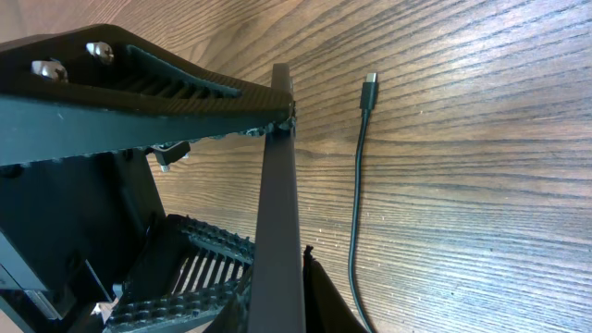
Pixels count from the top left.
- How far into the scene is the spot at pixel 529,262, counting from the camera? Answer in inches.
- ~7.5 in
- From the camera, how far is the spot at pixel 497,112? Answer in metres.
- ~0.184 m
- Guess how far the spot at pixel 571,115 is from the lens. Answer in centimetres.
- ~16.4 cm
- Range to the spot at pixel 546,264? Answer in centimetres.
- ~18.5 cm
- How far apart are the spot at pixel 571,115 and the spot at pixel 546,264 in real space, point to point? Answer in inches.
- ~3.6 in
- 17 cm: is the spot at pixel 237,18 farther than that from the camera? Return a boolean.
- true
